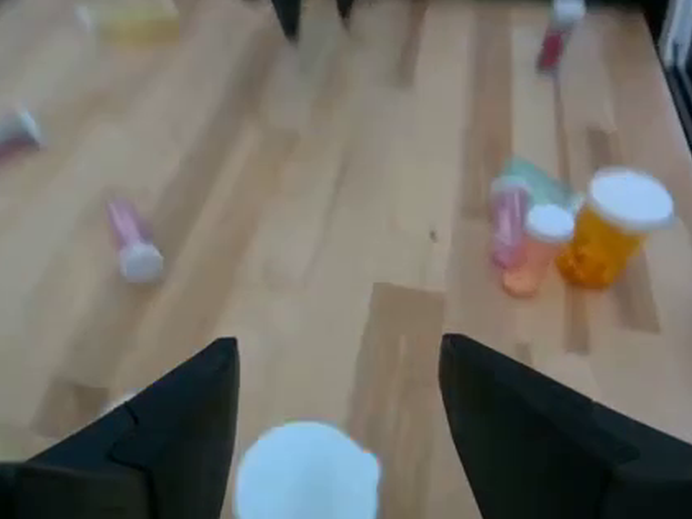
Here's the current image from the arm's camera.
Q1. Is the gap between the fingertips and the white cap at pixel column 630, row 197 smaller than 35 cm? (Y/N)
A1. Y

